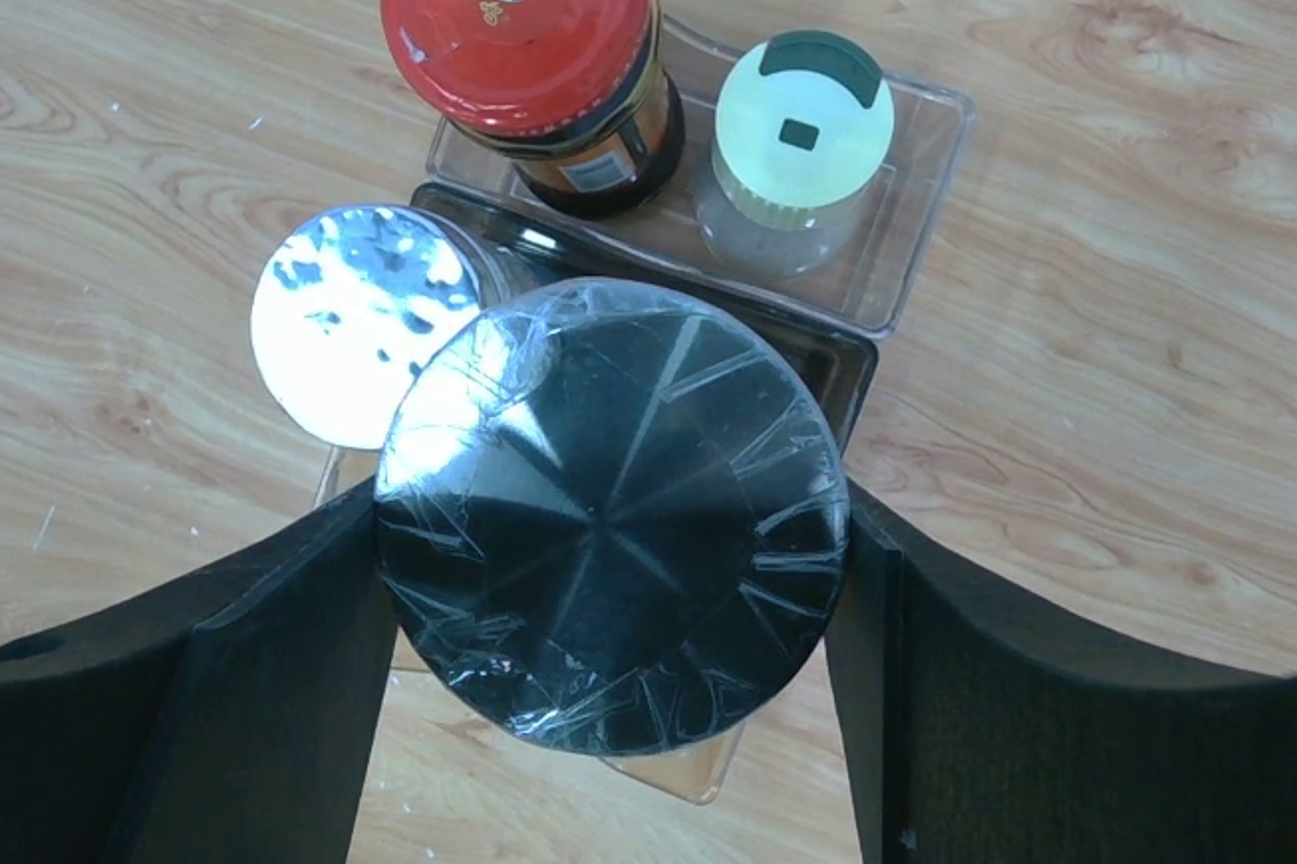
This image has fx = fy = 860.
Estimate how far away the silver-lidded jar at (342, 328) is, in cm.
20.0
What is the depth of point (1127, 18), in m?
0.318
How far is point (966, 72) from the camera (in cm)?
32.5
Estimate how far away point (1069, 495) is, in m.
0.325
